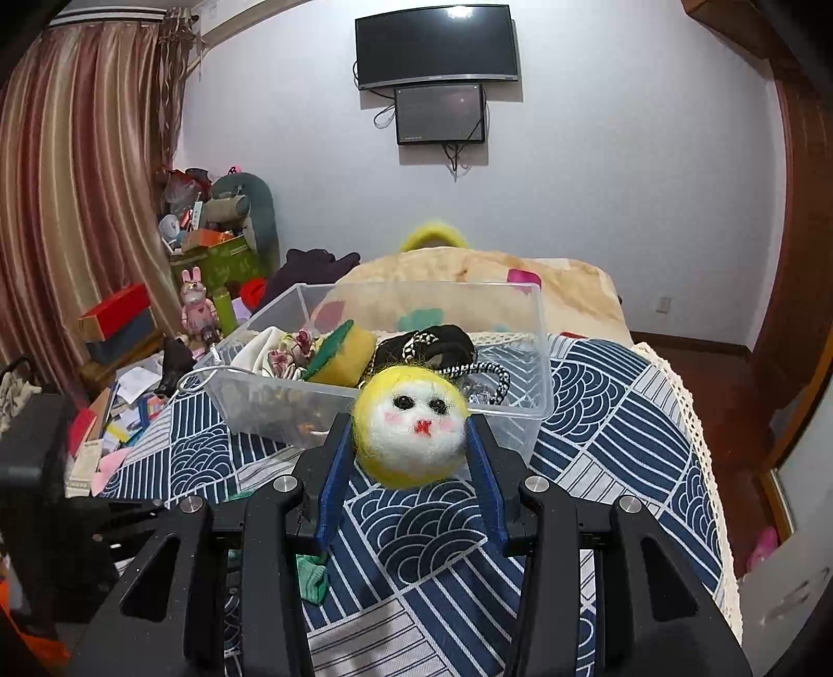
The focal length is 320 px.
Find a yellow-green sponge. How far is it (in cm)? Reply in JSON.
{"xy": [341, 354], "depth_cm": 21.8}
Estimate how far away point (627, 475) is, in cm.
16.4
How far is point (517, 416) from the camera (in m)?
0.147
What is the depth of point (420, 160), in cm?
134.3
